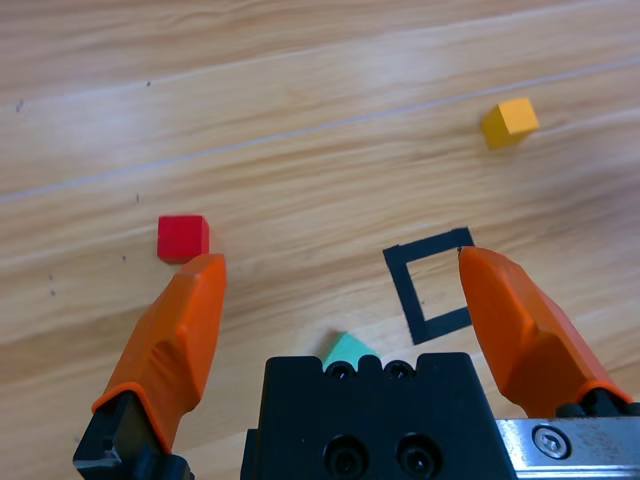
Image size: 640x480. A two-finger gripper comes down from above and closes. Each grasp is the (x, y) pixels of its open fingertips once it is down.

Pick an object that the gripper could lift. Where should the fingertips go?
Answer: [[495, 96], [505, 164]]

